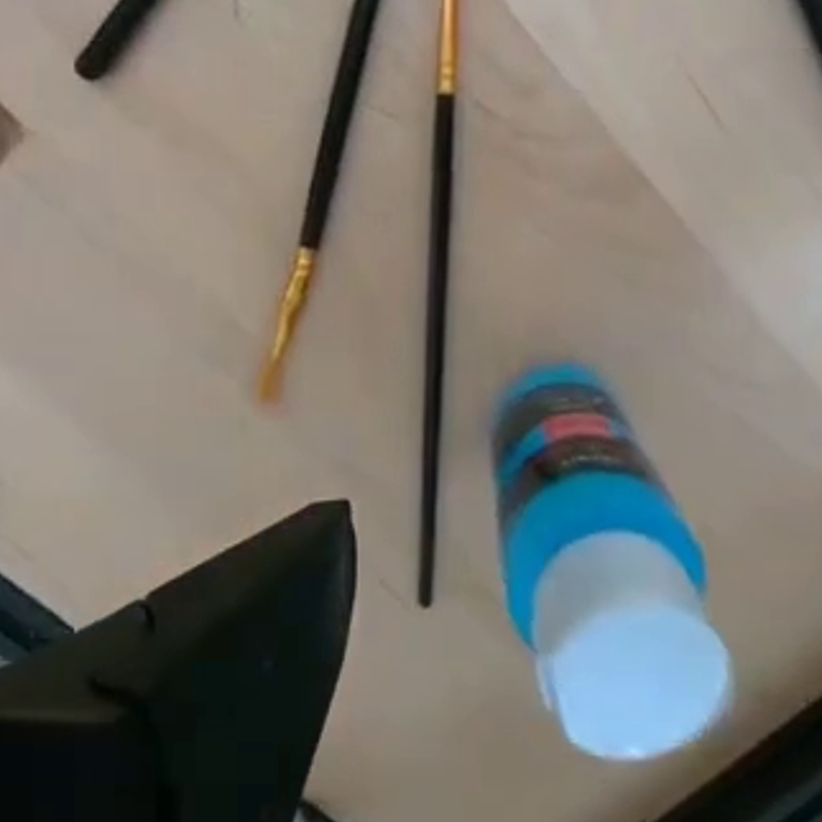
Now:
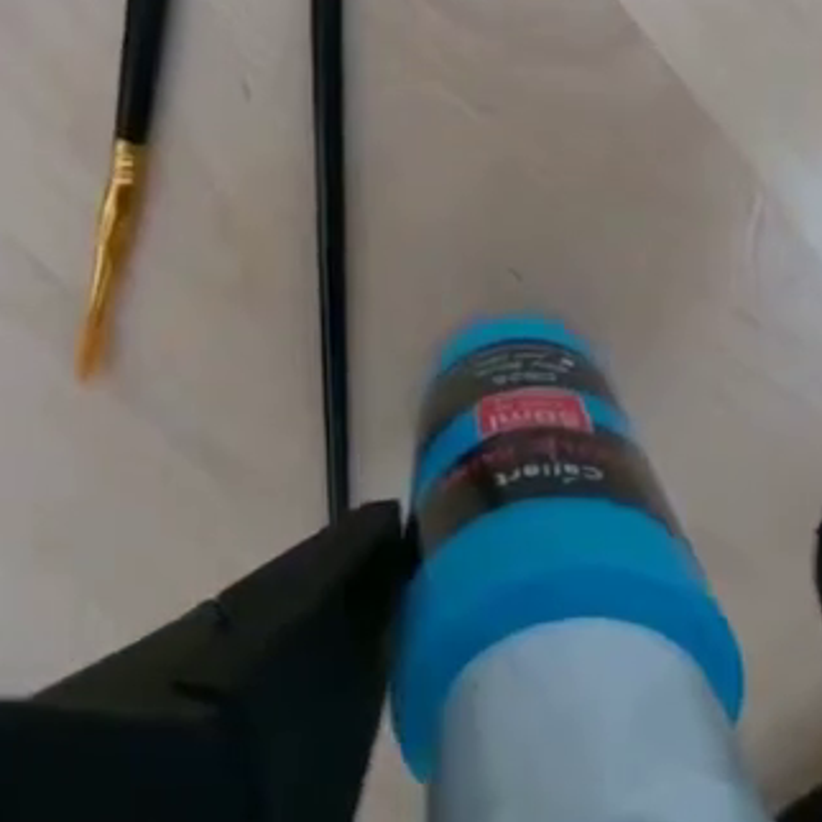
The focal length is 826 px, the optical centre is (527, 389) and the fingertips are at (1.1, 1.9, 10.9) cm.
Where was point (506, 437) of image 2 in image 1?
[560, 442]
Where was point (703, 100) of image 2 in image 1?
[689, 226]
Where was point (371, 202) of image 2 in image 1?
[466, 291]
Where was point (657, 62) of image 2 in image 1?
[661, 203]
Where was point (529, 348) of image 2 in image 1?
[573, 389]
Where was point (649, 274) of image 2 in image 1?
[652, 340]
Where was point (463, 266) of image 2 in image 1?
[527, 333]
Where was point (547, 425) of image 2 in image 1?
[586, 435]
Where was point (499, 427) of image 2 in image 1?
[556, 436]
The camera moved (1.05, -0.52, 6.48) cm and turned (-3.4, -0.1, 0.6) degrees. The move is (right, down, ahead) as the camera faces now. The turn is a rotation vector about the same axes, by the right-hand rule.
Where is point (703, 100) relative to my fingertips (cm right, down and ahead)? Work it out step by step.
Same point in image 1: (689, 226)
Lens distortion: small
Without the rotation = (689, 226) rotated by (3.4, 0.1, -0.6) degrees = (691, 173)
Disparity in y = 173 − 100 = 73 px
Pixels from centre = 173 − 389 = -216 px
Depth = (focal length × move down − pixels from centre × move ahead) ÷ disparity = (826 × (-0.52) − (-216) × 6.48) ÷ 73 = (-429.52 − (-1399.68)) ÷ 73 = 970.16 ÷ 73 = 13.3 cm
Right of the camera = (x − centre x) × depth ÷ focal length = (703 − 527) × 13.3 ÷ 826 = 2.8 cm
Down from the camera = (y − centre y) × depth ÷ focal length = (100 − 389) × 13.3 ÷ 826 = -4.7 cm
From the fingertips = (right, down, depth) − fingertips = (2.8, -4.7, 13.3) − (1.1, 1.9, 10.9) = (1.7, -6.6, 2.4) cm
If I closed now, would that point be between the fingertips? no
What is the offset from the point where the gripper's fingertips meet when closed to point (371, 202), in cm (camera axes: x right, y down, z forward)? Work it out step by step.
Same point in image 1: (466, 291)
Lens distortion: small
Without the rotation = (466, 291) rotated by (3.4, 0.1, -0.6) degrees = (466, 242)
Disparity in x = 466 − 371 = 95 px
Pixels from centre = 466 − 527 = -61 px
Depth = (focal length × move right − pixels from centre × move ahead) ÷ disparity = (826 × 1.05 − (-61) × 6.48) ÷ 95 = (867.3 − (-395.28)) ÷ 95 = 1262.58 ÷ 95 = 13.3 cm
Right of the camera = (x − centre x) × depth ÷ focal length = (371 − 527) × 13.3 ÷ 826 = -2.5 cm
Down from the camera = (y − centre y) × depth ÷ focal length = (202 − 389) × 13.3 ÷ 826 = -3.0 cm
From the fingertips = (right, down, depth) − fingertips = (-2.5, -3.0, 13.3) − (1.1, 1.9, 10.9) = (-3.6, -4.9, 2.4) cm
If I closed now, would that point be between the fingertips? no
